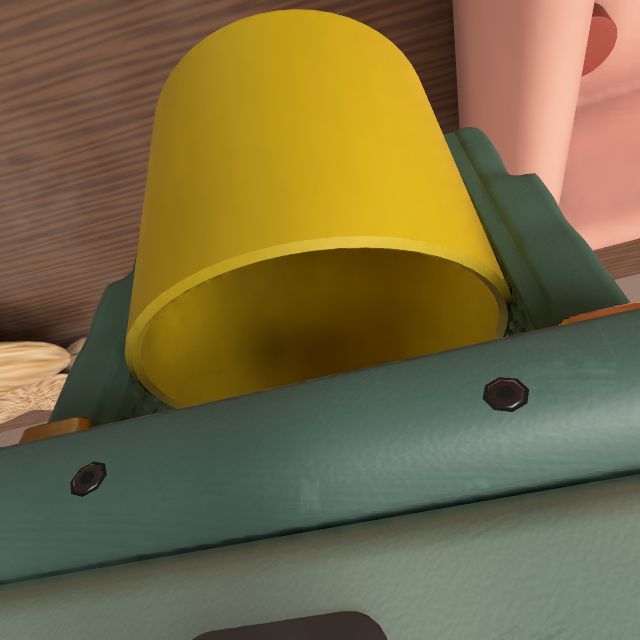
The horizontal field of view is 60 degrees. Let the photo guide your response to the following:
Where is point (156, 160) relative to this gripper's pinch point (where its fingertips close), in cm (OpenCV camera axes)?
(-2.9, 0.2, -4.8)

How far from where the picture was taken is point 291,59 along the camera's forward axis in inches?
3.75

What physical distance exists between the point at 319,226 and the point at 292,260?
0.255 ft

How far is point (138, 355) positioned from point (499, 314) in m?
0.063

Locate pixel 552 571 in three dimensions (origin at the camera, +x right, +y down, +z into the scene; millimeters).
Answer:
(19, 20, 45)

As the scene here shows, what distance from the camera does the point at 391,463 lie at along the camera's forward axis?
57 millimetres

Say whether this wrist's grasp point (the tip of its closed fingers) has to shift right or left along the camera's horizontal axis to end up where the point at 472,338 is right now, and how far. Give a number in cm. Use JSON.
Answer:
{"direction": "right", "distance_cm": 3.2}

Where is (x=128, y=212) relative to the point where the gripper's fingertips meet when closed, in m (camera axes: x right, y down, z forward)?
(-0.174, -0.067, 0.353)

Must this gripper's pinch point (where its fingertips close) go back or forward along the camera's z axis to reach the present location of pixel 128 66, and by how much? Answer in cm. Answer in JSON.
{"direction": "forward", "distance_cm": 23.3}

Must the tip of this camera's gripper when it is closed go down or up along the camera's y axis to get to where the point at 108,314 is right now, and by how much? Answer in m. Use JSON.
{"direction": "down", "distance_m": 0.030}

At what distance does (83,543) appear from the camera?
60mm

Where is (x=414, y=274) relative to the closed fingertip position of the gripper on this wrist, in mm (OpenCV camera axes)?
(24, 21, -17)

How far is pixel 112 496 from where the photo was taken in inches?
2.53

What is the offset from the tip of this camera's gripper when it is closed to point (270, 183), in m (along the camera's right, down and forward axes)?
(-0.006, 0.012, -0.070)

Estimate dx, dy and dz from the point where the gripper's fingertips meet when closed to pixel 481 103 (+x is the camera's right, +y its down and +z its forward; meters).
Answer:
(0.107, -0.111, 0.212)

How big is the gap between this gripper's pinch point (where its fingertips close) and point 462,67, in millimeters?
301

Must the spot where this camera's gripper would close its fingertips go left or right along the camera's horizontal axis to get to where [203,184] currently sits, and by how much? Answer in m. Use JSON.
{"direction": "left", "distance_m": 0.017}

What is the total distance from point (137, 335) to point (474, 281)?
64 millimetres

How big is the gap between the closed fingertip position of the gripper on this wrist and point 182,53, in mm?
292

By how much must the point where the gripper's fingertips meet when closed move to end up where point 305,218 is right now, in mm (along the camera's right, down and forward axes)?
(-1, 18, -75)
